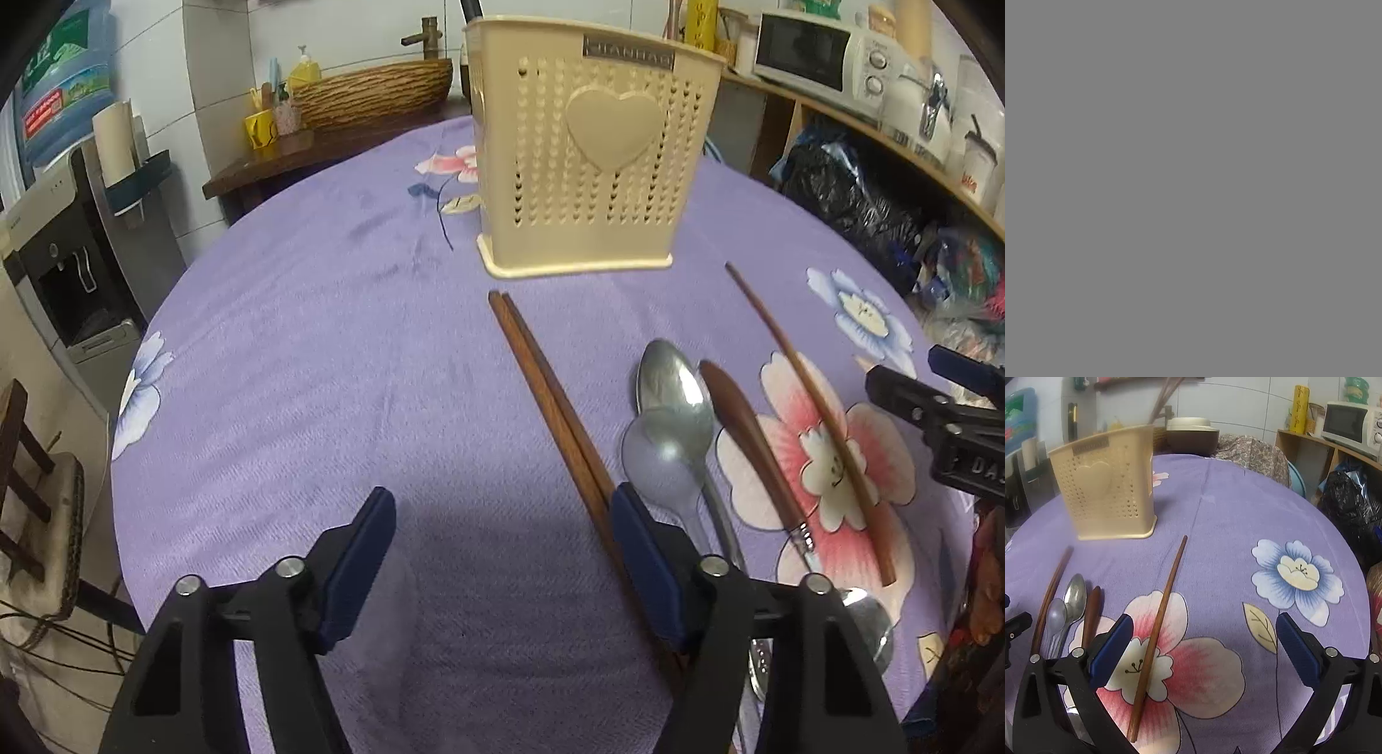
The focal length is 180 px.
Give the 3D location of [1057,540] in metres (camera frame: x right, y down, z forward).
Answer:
(-0.247, -0.044, 0.251)

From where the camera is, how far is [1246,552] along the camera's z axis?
0.758 ft

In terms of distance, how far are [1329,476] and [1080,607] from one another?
826 millimetres

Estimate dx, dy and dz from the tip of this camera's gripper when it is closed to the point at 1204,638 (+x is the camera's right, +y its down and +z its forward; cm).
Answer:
(0.1, 3.0, 2.3)

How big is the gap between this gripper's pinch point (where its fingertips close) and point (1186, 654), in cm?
4.6

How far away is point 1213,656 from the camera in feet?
0.461

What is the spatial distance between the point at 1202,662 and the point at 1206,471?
477 mm

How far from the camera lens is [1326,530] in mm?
278

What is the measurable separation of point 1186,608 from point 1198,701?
0.300 feet

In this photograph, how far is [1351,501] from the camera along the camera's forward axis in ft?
1.297

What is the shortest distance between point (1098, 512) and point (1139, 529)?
0.222ft

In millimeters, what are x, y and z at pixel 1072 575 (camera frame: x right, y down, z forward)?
(-164, 13, 200)

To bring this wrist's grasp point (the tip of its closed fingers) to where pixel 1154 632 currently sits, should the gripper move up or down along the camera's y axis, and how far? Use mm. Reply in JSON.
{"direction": "down", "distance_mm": 26}

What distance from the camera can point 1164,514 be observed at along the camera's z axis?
0.967 feet

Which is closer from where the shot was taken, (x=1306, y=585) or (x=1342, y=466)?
(x=1306, y=585)

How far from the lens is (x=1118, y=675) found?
4.88 inches

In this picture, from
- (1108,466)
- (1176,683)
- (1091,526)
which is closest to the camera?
(1176,683)

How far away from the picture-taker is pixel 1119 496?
202mm

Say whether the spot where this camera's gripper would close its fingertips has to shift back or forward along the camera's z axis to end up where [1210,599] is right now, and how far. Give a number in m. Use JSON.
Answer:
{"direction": "forward", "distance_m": 0.053}

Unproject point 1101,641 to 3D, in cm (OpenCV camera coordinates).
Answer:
(-4.8, 3.9, 7.8)

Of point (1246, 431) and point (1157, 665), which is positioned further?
point (1246, 431)

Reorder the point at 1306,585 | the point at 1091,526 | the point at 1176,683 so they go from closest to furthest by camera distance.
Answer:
the point at 1176,683, the point at 1306,585, the point at 1091,526

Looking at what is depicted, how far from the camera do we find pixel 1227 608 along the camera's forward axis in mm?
174

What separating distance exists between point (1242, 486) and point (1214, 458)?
0.247 metres

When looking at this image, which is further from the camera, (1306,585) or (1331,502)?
(1331,502)

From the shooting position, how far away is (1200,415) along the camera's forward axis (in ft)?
2.830
